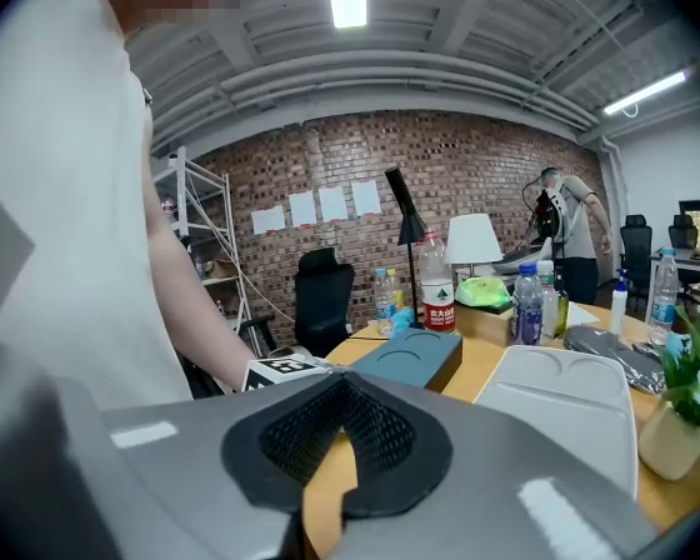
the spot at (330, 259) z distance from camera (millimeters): 1230
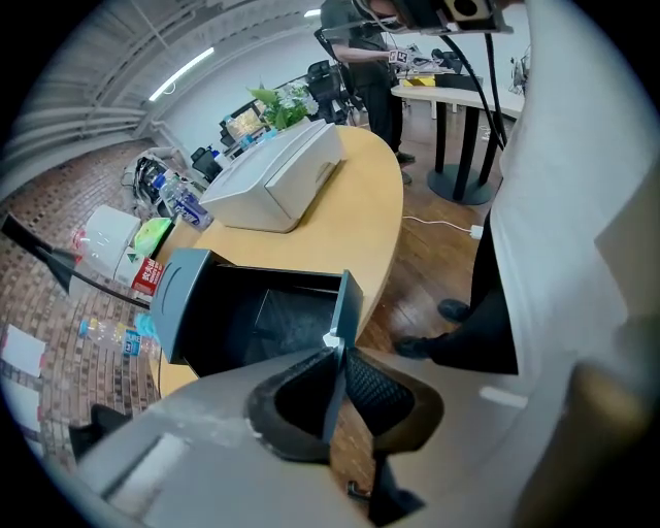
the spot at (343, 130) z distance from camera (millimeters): 349
